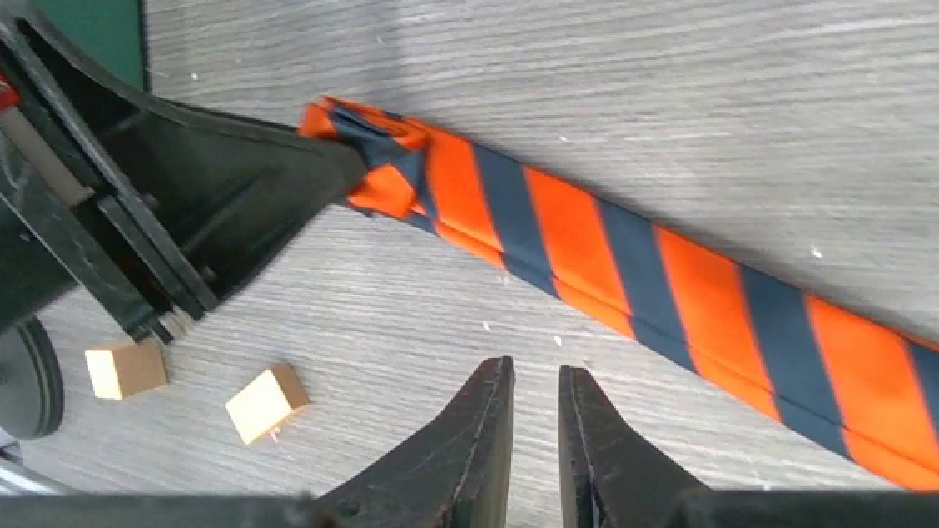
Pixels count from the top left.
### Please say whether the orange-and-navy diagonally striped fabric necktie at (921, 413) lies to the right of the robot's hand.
Yes.

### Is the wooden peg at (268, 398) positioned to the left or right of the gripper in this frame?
Left.

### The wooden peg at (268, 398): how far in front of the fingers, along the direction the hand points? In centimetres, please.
11.4 cm.

